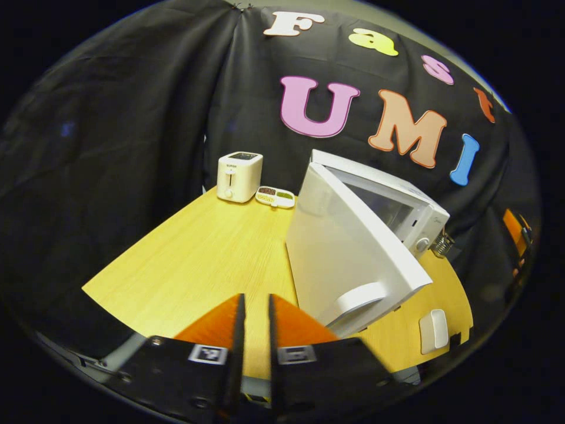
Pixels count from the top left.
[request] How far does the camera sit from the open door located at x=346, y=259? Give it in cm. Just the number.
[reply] 19.1
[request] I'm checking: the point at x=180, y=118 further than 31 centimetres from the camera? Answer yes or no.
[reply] yes
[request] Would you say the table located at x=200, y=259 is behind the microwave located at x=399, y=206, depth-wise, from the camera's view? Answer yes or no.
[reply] no
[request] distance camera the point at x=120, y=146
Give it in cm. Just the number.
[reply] 40.8
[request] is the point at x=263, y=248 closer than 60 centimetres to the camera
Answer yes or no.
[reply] yes
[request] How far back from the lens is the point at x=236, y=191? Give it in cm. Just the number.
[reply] 62.1
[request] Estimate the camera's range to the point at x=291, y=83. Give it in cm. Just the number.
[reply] 61.9
